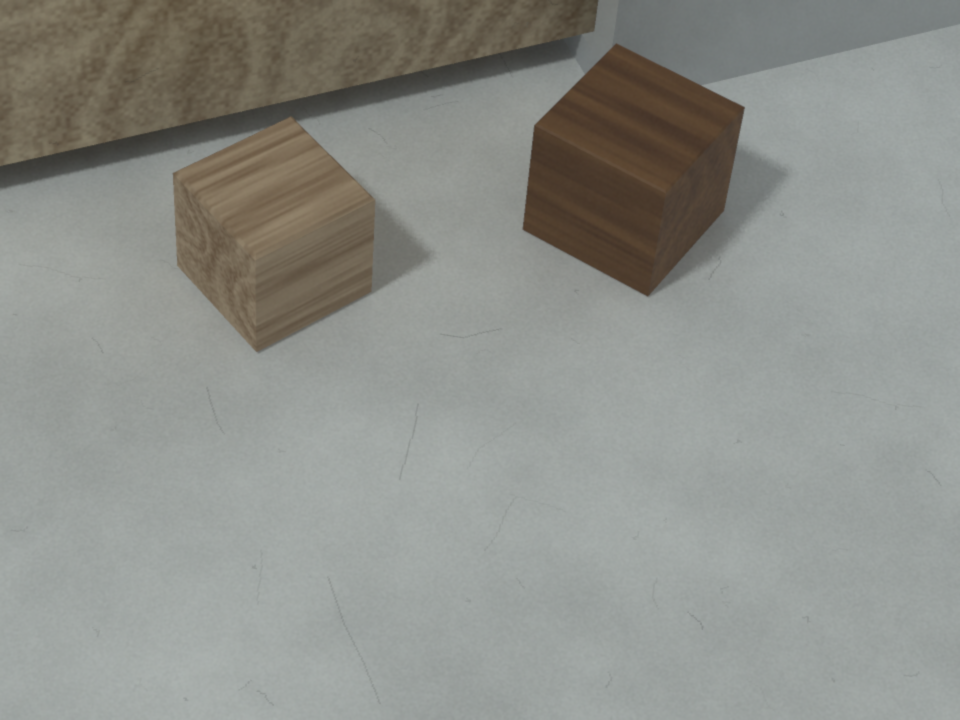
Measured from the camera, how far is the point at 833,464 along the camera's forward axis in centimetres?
48.7

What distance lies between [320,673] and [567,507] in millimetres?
63

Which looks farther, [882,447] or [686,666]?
[882,447]

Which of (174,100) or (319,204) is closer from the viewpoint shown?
(319,204)

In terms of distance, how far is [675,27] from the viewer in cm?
54.1

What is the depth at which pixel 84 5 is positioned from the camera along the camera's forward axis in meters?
0.491

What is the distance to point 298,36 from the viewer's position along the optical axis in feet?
1.707

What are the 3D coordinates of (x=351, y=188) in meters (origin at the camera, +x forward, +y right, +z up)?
(0.488, -0.026, 0.035)

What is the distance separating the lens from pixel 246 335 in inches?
19.54

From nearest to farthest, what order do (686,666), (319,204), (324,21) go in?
1. (686,666)
2. (319,204)
3. (324,21)

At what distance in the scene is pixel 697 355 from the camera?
50.4 cm

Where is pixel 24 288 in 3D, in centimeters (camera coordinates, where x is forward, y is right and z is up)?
(50.5, -9.6, 1.5)

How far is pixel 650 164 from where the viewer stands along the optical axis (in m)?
0.494

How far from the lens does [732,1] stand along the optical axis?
542 millimetres

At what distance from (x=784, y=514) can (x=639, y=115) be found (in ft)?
0.297

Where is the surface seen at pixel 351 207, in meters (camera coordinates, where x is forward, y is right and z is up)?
(0.485, -0.026, 0.031)

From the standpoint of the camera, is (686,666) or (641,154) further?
(641,154)

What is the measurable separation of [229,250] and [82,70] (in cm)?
5.5

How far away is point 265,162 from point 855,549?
5.64 inches

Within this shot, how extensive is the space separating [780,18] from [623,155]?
78 mm

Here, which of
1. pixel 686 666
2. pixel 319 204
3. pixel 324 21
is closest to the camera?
pixel 686 666

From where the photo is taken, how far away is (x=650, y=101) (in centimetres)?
50.7

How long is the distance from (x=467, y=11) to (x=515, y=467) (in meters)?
0.113
